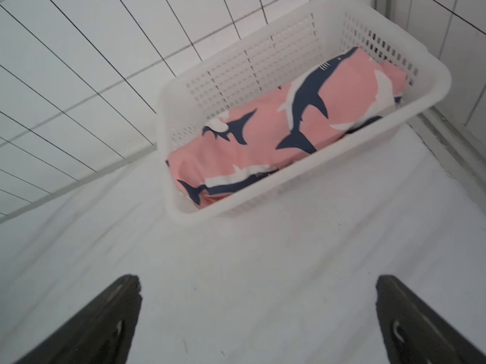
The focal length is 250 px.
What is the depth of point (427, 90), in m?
0.283
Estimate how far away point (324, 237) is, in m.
0.320
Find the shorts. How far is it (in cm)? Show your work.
Pixel: (281, 119)
Edge pixels: (174, 180), (398, 67)
Span in pixels = √((398 - 174)² + (180 - 67)²) = 251 px
Physical span ≈ 31.7 cm
Distance = focal length × physical span / span in pixels = 250 × 31.7 / 251 = 31.6 cm
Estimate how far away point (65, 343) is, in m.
0.061
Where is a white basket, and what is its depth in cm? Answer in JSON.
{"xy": [258, 58], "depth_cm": 45.1}
